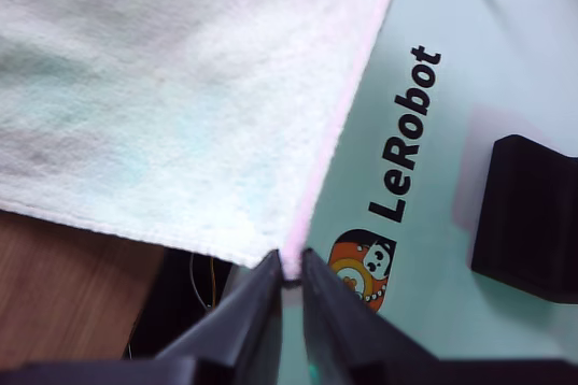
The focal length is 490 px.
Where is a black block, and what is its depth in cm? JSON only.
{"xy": [547, 219], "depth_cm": 28.4}
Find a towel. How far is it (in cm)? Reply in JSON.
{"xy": [139, 69], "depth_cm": 21.6}
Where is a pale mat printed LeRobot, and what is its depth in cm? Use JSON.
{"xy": [407, 133], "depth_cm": 29.4}
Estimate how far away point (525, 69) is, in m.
0.334
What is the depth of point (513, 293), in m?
0.288
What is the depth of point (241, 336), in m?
0.087
